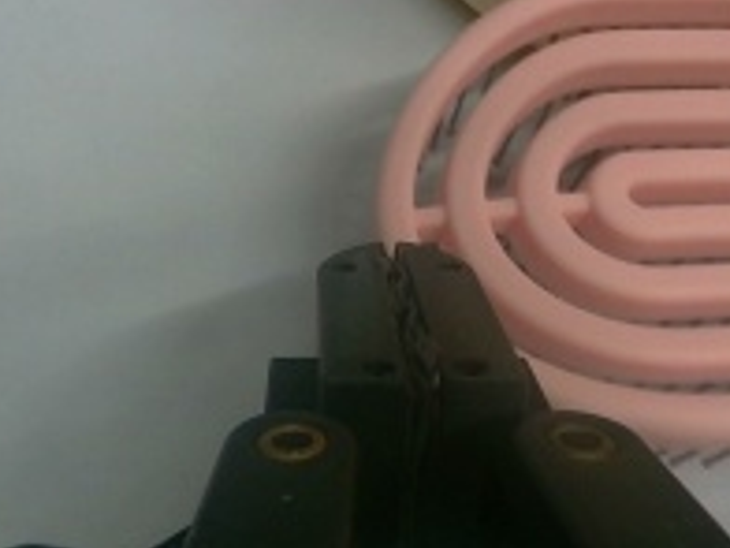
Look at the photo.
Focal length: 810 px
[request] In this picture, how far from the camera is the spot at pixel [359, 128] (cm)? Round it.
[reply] Maybe 15 cm.
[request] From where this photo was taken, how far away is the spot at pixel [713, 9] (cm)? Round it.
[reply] Around 12 cm.
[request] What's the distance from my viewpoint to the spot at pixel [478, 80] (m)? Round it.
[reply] Estimated at 0.11 m.
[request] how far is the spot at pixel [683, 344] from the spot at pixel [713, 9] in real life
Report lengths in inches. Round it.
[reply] Roughly 2 in in a straight line.
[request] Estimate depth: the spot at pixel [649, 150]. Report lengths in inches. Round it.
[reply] 4 in, roughly.
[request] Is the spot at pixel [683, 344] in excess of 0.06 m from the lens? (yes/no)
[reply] yes
